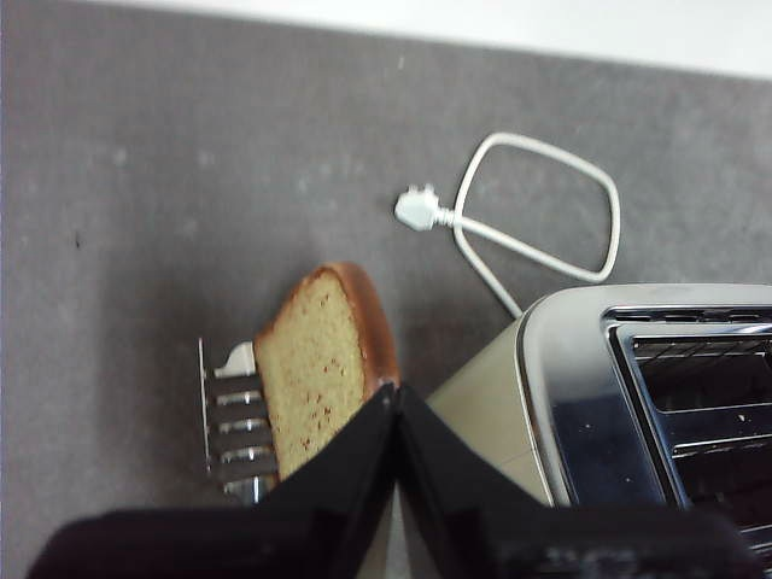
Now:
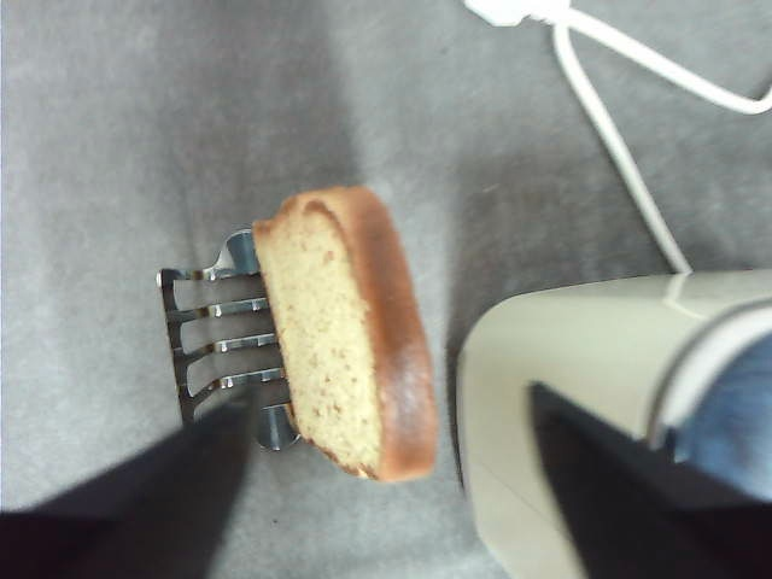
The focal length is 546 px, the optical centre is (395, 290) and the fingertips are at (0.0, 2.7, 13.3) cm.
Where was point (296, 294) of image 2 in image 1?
[293, 356]
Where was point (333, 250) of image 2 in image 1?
[331, 291]
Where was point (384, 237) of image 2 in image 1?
[367, 287]
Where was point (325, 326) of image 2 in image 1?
[319, 355]
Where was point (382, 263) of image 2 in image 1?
[367, 297]
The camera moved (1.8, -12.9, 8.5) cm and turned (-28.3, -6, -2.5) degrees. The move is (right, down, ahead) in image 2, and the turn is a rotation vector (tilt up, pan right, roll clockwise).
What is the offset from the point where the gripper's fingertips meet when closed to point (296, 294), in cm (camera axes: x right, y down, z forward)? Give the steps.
Same point in image 1: (293, 356)
Lens distortion: small
Without the rotation = (293, 356) rotated by (28.3, 6, 2.5) degrees = (351, 73)
Parallax in y = 73 - 294 = -221 px
Pixels from centre = 73 - 290 = -217 px
Depth = (focal length * move down - pixels from centre * move ahead) / parallax = (546 * (-12.9) - (-217) * 8.5) / (-221) = (-7043.4 - (-1844.5)) / (-221) = -5198.9 / (-221) = 23.5 cm
Right of the camera = (x - centre x) * depth / focal length = (296 - 395) * 23.5 / 546 = -4.3 cm
Down from the camera = (y - centre y) * depth / focal length = (294 - 290) * 23.5 / 546 = 0.2 cm
From the fingertips = (right, down, depth) - fingertips = (-4.3, 0.2, 23.5) - (0.0, 2.7, 13.3) = (-4.3, -2.5, 10.2) cm
Between the fingers? no
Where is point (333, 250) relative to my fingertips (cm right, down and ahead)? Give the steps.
Same point in image 1: (331, 291)
Lens distortion: small
Without the rotation = (331, 291) rotated by (28.3, 6, 2.5) degrees = (392, -4)
Parallax in y = -4 - 250 = -254 px
Pixels from centre = -4 - 290 = -294 px
Depth = (focal length * move down - pixels from centre * move ahead) / parallax = (546 * (-12.9) - (-294) * 8.5) / (-254) = (-7043.4 - (-2499)) / (-254) = -4544.4 / (-254) = 17.9 cm
Right of the camera = (x - centre x) * depth / focal length = (333 - 395) * 17.9 / 546 = -2.0 cm
Down from the camera = (y - centre y) * depth / focal length = (250 - 290) * 17.9 / 546 = -1.3 cm
From the fingertips = (right, down, depth) - fingertips = (-2.0, -1.3, 17.9) - (0.0, 2.7, 13.3) = (-2.0, -4.0, 4.6) cm
Between the fingers? no
